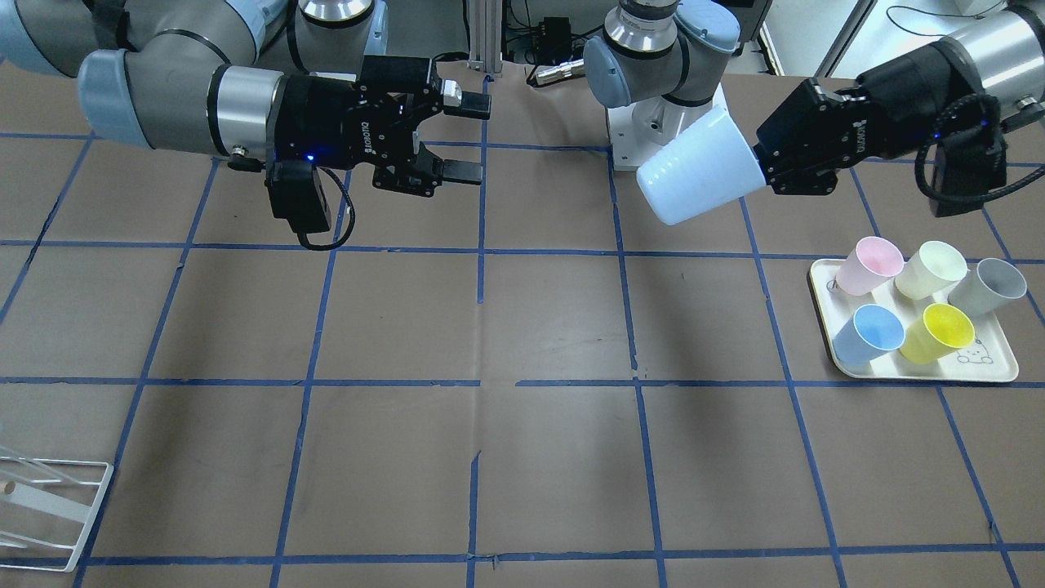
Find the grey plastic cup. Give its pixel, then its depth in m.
(982, 289), 0.896 m
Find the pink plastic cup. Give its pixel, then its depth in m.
(872, 261), 0.942 m
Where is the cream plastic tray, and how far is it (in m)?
(884, 331), 0.868 m
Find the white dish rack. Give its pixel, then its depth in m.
(33, 498), 0.638 m
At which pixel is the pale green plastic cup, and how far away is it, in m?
(936, 265), 0.939 m
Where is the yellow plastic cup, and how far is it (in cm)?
(940, 330), 88.4 cm
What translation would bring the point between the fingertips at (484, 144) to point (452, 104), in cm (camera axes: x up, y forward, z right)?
1.7, -5.5, -2.2
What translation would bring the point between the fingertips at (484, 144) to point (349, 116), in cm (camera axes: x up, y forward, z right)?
1.1, -4.2, -10.9
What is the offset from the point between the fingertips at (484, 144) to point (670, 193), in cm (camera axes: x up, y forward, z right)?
-5.3, -4.9, 15.4
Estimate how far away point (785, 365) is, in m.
0.892
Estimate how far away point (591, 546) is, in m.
0.746
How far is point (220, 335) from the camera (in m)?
0.869
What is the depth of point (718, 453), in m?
0.815
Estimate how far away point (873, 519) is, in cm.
77.7
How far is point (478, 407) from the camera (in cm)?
83.3
